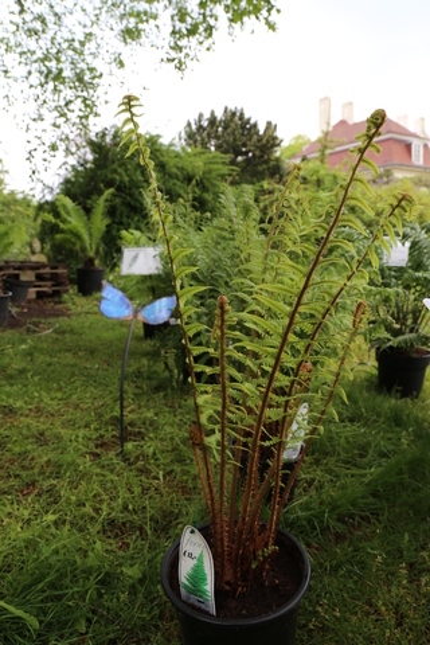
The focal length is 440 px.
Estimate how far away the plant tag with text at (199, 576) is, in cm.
99.8
